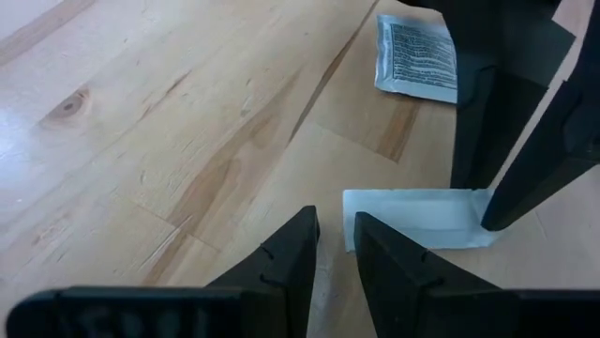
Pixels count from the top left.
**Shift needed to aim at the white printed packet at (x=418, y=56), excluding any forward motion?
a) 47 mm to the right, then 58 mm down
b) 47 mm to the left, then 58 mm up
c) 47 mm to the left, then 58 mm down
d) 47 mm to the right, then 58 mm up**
d)

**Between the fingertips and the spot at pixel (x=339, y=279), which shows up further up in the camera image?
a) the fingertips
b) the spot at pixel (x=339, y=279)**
a)

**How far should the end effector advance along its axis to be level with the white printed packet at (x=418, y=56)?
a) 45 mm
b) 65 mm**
b)

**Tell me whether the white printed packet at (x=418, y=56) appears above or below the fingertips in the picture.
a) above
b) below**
a)

